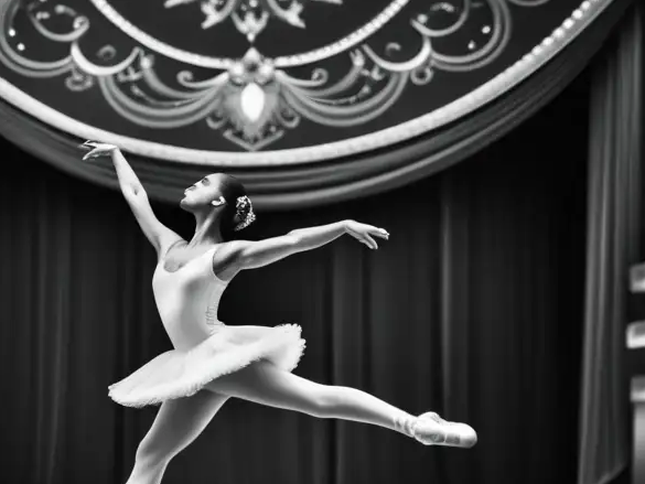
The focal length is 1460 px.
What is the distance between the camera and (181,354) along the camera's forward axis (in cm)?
396

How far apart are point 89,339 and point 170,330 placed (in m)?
7.38

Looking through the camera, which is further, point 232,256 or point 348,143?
point 348,143

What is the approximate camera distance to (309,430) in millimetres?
11167

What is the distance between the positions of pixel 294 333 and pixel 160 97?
21.5 ft

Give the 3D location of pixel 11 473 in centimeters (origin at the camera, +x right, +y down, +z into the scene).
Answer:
(-235, 175, 1090)

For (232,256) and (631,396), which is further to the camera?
(631,396)

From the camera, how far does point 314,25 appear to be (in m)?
10.2

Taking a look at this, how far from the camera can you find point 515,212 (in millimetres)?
11258

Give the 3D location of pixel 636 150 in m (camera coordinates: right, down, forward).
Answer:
(2.14, -0.62, 10.16)

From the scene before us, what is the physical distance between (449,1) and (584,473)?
3.37m

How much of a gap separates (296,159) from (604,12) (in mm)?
2305

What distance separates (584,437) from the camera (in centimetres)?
1016

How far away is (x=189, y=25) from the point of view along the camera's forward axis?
10236 mm

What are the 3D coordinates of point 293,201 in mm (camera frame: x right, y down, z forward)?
(-205, -291, 10472)

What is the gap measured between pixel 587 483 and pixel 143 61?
13.9ft

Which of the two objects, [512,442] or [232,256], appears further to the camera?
[512,442]

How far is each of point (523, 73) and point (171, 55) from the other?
7.93 ft

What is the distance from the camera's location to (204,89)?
33.9 ft

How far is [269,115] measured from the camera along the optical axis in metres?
10.4

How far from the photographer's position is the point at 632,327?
998 centimetres
